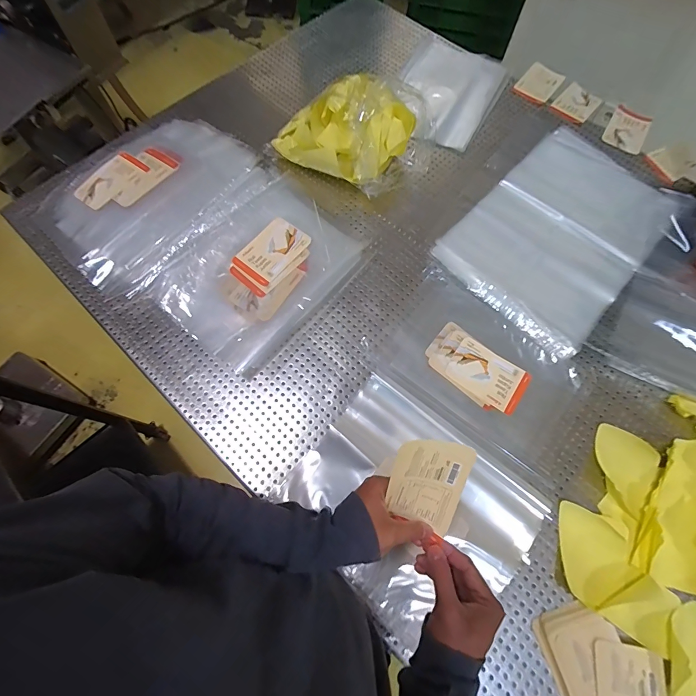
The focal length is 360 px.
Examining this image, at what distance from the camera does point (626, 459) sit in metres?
0.57

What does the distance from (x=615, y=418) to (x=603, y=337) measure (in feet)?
0.49

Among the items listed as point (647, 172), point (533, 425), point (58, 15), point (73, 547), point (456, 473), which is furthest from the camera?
point (58, 15)

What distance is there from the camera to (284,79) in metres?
0.93

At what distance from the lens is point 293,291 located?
2.096 ft

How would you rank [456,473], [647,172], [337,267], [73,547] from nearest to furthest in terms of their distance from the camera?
[73,547] → [456,473] → [337,267] → [647,172]

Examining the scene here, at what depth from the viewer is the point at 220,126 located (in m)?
0.87

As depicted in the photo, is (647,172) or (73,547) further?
(647,172)

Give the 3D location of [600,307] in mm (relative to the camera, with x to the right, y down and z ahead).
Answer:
(459, -73, 659)

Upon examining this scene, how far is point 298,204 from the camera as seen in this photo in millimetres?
703

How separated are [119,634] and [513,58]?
199.6 cm

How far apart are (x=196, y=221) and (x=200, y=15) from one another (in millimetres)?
2211

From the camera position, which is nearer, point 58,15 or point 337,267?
point 337,267

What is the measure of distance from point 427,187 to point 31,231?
0.76 meters

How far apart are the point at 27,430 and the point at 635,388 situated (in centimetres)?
167.2

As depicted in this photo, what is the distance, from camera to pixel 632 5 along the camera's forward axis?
121.5 centimetres

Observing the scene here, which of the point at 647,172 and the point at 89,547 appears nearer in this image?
the point at 89,547

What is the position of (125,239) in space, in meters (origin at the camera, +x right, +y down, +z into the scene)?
(-0.382, -0.186, 0.623)

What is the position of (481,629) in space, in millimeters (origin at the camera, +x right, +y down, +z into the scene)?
(129, 271, 349)

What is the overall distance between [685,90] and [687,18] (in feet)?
0.68

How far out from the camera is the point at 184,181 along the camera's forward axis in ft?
2.26

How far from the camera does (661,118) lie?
4.378 feet

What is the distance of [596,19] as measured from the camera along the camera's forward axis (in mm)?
1281
